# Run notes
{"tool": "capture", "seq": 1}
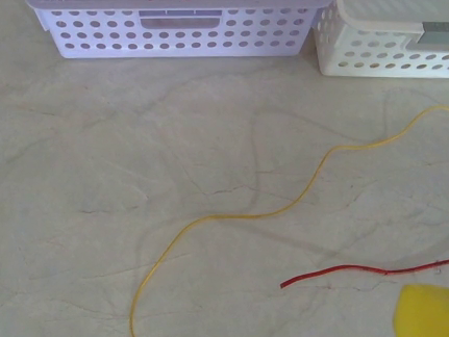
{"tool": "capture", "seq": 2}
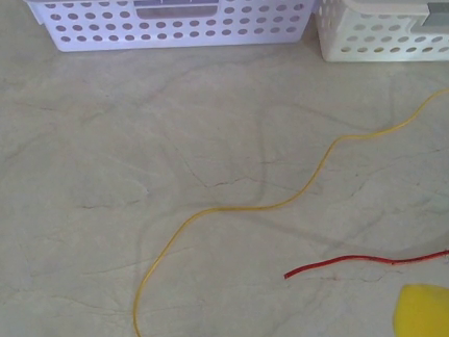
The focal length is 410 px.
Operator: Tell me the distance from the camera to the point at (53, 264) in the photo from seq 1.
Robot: around 31.0 centimeters
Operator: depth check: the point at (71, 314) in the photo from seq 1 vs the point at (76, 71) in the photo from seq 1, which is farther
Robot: the point at (76, 71) in the photo from seq 1
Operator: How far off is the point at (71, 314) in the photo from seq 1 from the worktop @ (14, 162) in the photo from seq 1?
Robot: around 14.0 centimeters
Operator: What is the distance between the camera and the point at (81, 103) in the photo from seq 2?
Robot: around 36.2 centimeters
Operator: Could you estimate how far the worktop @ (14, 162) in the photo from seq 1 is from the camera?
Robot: around 34.0 centimeters
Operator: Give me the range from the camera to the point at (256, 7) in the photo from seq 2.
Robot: around 34.0 centimeters
